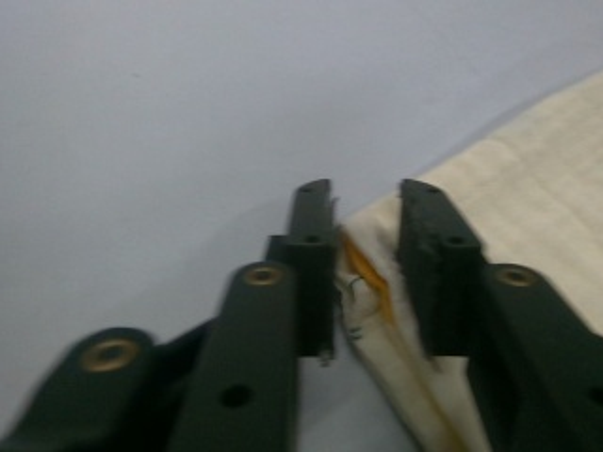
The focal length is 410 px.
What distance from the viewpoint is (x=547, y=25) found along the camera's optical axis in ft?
0.511

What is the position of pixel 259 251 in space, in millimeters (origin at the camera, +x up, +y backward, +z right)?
(-7, -114, -11)

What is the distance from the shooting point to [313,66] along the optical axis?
0.147 metres

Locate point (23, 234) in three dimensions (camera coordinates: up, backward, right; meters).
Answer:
(-0.002, -0.119, -0.075)

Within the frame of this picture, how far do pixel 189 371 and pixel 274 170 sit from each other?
0.232ft

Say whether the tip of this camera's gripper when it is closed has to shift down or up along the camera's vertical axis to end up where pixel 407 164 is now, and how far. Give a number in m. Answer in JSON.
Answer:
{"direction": "up", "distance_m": 0.021}

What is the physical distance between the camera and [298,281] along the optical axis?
0.260 ft

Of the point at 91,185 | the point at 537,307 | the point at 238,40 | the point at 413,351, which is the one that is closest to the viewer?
the point at 537,307

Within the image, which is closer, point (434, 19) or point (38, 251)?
point (38, 251)

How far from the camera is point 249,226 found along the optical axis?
0.118 m

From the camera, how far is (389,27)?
0.513 ft

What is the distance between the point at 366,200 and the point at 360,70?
0.055 meters

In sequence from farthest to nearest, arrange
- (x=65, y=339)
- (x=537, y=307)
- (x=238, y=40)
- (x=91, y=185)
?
(x=238, y=40), (x=91, y=185), (x=65, y=339), (x=537, y=307)

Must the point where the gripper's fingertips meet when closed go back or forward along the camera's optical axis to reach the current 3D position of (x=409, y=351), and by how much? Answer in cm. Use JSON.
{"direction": "back", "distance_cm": 2.6}

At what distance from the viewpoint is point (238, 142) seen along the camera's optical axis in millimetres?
132

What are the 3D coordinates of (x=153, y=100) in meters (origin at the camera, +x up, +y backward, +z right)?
(0.042, -0.141, -0.049)

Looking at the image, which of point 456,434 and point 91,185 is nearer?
point 456,434

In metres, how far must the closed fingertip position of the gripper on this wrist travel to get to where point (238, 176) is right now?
0.045

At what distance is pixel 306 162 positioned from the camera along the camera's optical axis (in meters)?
0.127

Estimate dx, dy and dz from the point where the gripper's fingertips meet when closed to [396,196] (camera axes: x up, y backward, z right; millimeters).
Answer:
(10, -5, 7)

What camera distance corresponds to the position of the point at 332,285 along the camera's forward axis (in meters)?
0.080

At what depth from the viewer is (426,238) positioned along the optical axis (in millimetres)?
79

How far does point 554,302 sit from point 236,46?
0.446ft

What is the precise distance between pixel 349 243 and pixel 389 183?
3.4 cm

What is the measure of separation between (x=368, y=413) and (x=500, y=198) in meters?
0.065

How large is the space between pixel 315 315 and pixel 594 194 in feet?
0.289

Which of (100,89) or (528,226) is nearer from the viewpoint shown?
(528,226)
